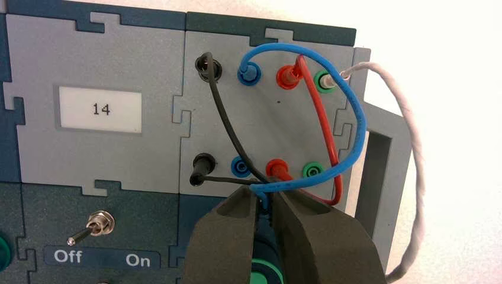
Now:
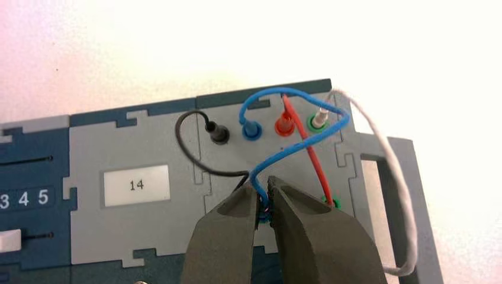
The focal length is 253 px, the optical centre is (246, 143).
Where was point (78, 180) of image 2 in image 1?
[24, 89]
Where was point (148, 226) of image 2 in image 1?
[114, 158]
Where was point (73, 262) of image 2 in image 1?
[23, 180]
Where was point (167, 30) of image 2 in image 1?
out of view
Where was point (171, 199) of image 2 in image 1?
[142, 133]
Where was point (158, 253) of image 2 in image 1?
[123, 187]
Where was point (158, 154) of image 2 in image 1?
[131, 77]
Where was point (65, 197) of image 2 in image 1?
[8, 107]
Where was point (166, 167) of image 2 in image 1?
[139, 95]
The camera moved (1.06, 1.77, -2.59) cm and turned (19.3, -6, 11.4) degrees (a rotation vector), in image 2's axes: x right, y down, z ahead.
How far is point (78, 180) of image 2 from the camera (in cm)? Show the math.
Same point in image 1: (24, 89)
Lens distortion: small
With the camera's turn undone = (24, 89) rotated by (-19.3, 6, -11.4) degrees = (67, 215)
Disparity in y = 215 - 180 = 35 px
Pixels from centre = 215 - 143 = 72 px
Depth = (focal length * move down - pixels from centre * move ahead) / disparity = (253 * 1.77 - 72 * (-2.59)) / 35 = (447.81 - (-186.48)) / 35 = 634.29 / 35 = 18.1 cm
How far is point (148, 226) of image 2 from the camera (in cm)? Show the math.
Same point in image 1: (114, 158)
Lens distortion: small
With the camera's turn undone = (114, 158) rotated by (-19.3, 6, -11.4) degrees = (150, 271)
Disparity in y = 271 - 226 = 45 px
Pixels from centre = 271 - 143 = 128 px
Depth = (focal length * move down - pixels from centre * move ahead) / disparity = (253 * 1.77 - 128 * (-2.59)) / 45 = (447.81 - (-331.52)) / 45 = 779.33 / 45 = 17.3 cm
